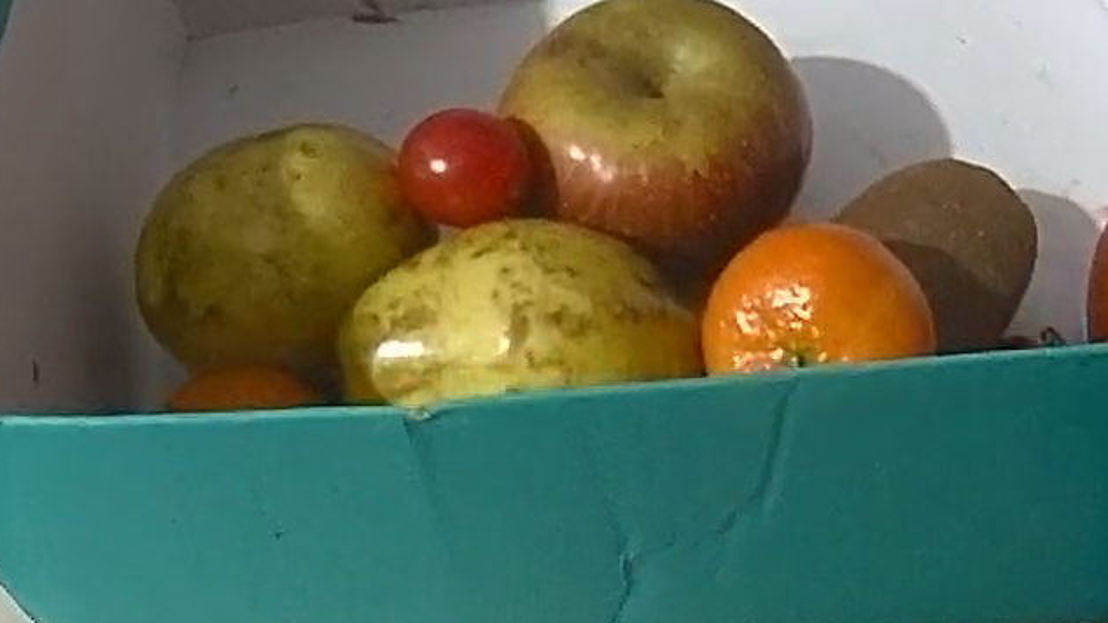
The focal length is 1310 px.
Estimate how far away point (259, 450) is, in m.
0.171
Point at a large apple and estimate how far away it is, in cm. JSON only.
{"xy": [659, 118], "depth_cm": 25.3}
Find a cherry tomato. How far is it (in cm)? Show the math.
Position in the image: (459, 165)
Edges: (400, 178), (542, 152)
Apparent size = sqrt((542 - 400)**2 + (178 - 152)**2) = 144 px
Actual size ~ 2.9 cm
Depth = focal length * actual size / apparent size = 1310 * 2.9 / 144 = 26.4 cm
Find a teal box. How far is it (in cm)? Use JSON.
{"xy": [744, 520], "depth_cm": 18.9}
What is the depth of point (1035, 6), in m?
0.335
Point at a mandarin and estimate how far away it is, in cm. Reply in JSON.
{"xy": [814, 298], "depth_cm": 21.8}
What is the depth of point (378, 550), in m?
0.195
